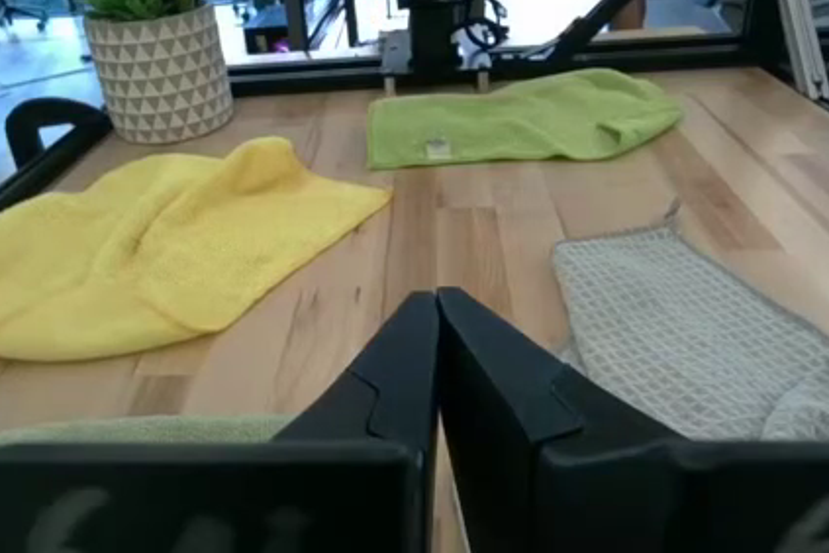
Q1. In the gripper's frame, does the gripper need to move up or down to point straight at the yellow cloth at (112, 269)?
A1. down

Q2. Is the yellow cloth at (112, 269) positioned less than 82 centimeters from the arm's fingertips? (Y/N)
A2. Y

